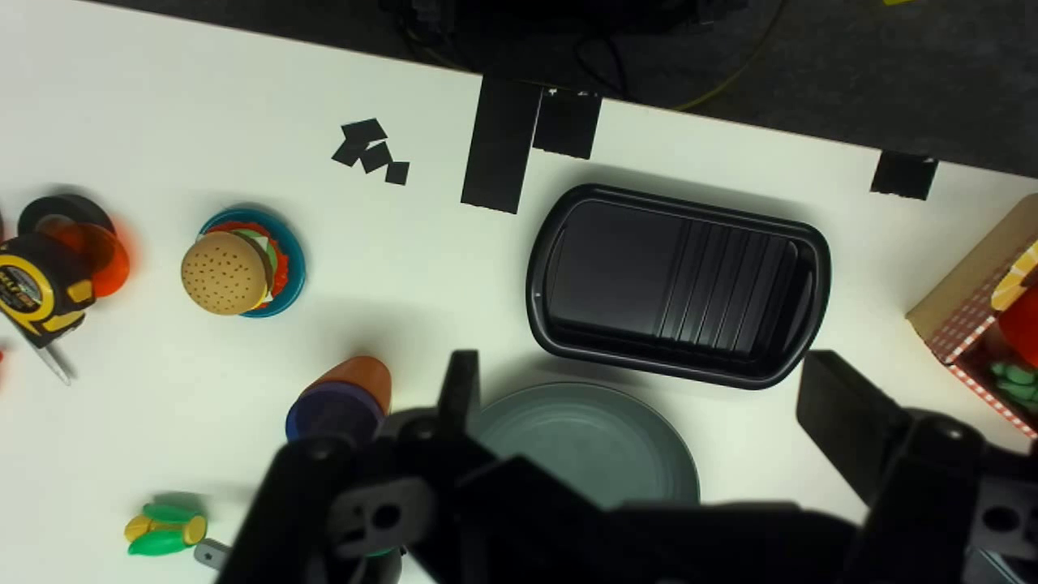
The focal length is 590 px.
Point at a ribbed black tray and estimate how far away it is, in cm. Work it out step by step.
Location: (677, 287)
Opposite edges: (529, 261), (824, 314)
Size in pixels = √((824 − 529)² + (314 − 261)²) = 300 px
Physical size ≈ 26.1 cm
Depth = focal length × physical size / size in pixels = 590 × 26.1 / 300 = 51.3 cm
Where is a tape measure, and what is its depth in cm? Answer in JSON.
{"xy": [36, 293], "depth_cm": 47.2}
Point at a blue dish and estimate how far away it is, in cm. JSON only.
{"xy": [298, 268], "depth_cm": 52.4}
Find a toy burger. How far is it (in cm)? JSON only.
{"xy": [228, 272], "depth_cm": 47.1}
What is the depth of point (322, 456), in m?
0.105
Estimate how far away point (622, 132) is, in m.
0.496
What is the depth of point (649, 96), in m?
1.269
